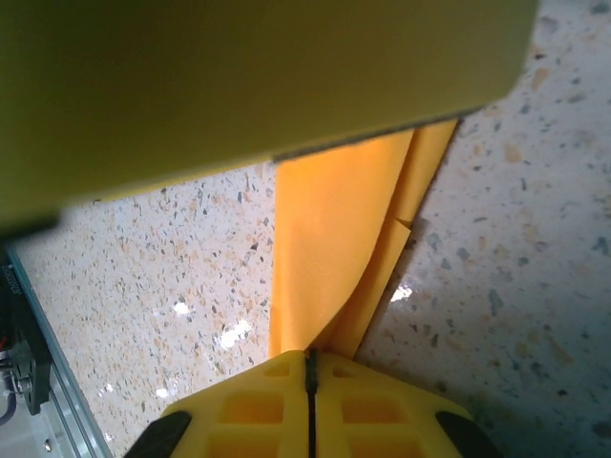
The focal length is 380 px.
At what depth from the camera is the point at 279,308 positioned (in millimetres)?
101

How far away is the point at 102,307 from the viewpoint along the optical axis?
19.7 cm

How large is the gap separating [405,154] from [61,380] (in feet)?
1.01

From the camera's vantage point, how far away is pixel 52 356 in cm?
28.1

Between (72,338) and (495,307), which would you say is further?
(72,338)

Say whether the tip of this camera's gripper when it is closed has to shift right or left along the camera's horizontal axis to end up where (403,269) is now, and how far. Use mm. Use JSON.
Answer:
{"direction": "right", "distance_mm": 19}

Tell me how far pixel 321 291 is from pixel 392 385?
0.086ft

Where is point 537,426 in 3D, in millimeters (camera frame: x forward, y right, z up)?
(63, 39, -33)

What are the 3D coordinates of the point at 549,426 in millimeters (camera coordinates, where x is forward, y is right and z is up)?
(62, 41, -32)

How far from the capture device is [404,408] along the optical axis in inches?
2.51

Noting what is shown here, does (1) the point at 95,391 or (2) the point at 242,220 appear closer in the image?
(2) the point at 242,220

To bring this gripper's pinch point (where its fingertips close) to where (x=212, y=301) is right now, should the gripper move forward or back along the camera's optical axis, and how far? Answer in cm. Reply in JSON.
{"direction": "forward", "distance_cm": 3.3}

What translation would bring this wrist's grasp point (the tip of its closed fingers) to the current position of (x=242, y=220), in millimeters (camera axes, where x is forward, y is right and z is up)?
(18, -20, 38)

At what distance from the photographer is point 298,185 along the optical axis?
0.294 feet

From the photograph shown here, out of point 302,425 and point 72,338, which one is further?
point 72,338

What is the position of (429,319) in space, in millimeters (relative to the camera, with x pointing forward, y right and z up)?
(75, 24, -17)

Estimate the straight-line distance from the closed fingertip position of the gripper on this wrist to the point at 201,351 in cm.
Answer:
5.7

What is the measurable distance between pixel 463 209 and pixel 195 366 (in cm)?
11.3

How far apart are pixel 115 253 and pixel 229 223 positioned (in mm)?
94

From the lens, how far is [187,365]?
0.466 feet

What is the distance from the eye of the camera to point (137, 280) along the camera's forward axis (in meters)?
0.16

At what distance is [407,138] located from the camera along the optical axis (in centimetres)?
7.0

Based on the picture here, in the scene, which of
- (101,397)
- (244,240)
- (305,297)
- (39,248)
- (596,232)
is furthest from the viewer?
(39,248)

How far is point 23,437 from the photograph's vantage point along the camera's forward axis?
1.159ft

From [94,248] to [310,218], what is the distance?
15.8cm

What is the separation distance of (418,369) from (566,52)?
0.06 meters

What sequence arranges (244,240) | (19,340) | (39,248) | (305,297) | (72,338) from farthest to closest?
(19,340), (39,248), (72,338), (244,240), (305,297)
